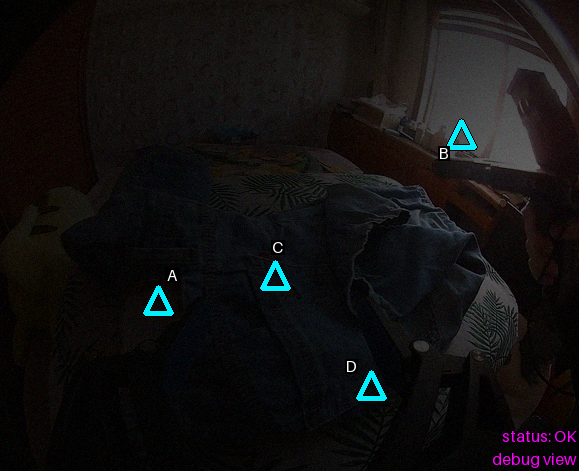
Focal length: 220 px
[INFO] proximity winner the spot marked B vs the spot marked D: spot marked D
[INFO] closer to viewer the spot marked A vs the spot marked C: spot marked A
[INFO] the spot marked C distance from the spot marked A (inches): 4
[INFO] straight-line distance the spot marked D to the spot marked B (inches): 78
